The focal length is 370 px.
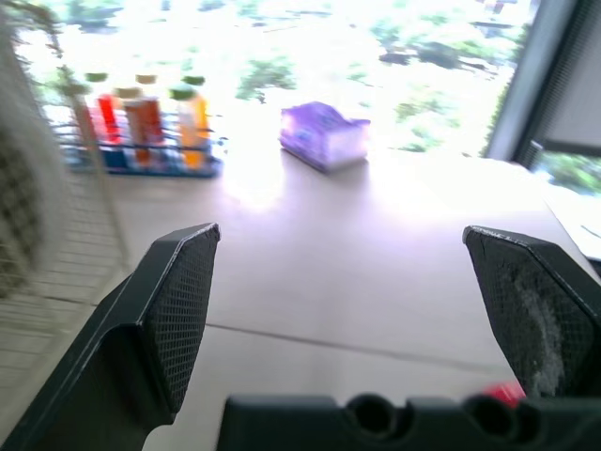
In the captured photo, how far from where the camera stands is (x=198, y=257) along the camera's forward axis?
0.087 metres

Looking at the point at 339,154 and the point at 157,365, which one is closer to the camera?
the point at 157,365

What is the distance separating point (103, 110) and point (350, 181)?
363 mm

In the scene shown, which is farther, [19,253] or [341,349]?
[341,349]

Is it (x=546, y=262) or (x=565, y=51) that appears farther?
(x=565, y=51)

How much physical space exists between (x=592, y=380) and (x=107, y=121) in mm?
578

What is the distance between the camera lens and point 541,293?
0.224 ft

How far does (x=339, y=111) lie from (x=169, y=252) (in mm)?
561

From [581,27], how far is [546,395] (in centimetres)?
88.5

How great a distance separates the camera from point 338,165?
0.584 m

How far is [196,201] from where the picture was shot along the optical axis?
1.604 feet

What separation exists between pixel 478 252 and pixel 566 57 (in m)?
0.840

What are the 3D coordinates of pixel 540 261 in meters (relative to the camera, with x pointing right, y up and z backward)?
(0.048, -0.008, -0.071)

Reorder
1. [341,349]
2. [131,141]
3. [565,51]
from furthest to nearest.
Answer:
[565,51], [131,141], [341,349]

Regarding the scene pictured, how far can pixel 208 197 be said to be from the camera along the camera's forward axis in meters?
0.499

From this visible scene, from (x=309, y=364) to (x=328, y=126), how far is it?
37.1 centimetres

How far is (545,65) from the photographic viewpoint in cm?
70.5

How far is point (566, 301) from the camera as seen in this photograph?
62 millimetres

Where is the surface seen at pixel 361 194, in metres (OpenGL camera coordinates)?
(0.090, 0.040, -0.521)

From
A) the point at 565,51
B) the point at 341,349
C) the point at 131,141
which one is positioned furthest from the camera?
the point at 565,51

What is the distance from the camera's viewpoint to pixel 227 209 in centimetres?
47.4

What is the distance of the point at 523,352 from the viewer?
0.236 ft

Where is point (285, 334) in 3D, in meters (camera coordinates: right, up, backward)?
(-0.010, -0.093, -0.308)
